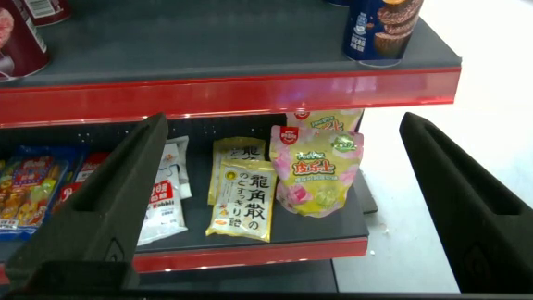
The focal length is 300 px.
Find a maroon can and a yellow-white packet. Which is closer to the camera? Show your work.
Maroon can: at (4, 42), depth ≈ 28.3 cm
Yellow-white packet: at (242, 210), depth ≈ 66.5 cm
Compare the depths: 28.3 < 66.5
Closer: maroon can
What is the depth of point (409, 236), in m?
1.178
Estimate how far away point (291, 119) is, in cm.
57.5
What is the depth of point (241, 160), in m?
0.753
